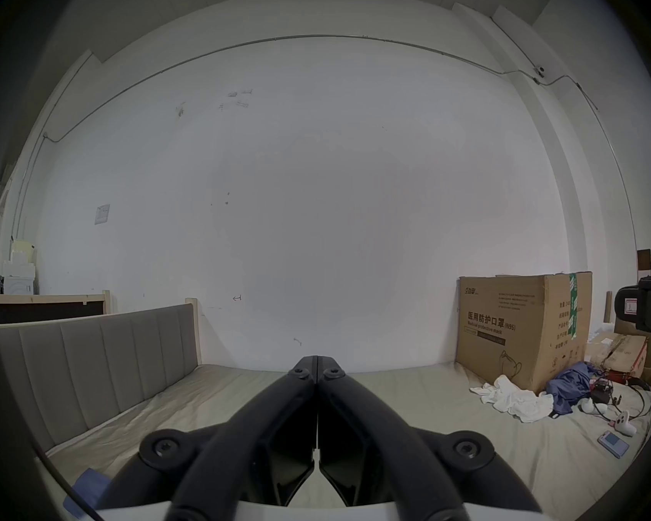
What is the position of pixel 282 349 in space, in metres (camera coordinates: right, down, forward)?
(-0.224, 0.473, 1.082)

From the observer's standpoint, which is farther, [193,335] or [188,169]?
[188,169]

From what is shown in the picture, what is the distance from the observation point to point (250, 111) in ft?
3.98

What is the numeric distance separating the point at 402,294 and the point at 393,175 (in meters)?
0.68

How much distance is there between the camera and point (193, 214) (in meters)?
1.15

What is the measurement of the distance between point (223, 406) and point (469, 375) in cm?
112.0

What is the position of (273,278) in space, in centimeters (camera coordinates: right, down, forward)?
(-26.9, 9.1, 111.6)

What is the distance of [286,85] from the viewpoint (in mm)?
1234

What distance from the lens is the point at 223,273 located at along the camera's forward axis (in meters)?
1.12

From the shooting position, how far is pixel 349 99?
47.98 inches

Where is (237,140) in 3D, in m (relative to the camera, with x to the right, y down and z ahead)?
(-0.555, -0.775, 1.190)

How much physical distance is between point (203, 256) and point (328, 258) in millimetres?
715

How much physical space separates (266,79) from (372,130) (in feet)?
3.04

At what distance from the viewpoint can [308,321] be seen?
1.10m

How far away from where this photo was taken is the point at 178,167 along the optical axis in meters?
1.18

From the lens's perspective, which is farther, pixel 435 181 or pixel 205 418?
pixel 435 181

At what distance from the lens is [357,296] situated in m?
1.11

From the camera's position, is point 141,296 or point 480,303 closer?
point 480,303

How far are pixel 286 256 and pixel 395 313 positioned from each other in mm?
654

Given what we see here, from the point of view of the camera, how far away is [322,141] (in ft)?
3.89

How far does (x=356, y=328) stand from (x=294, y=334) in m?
0.32

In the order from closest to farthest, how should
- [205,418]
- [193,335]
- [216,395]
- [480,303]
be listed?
[205,418], [216,395], [480,303], [193,335]

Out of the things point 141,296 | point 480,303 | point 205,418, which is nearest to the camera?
point 205,418
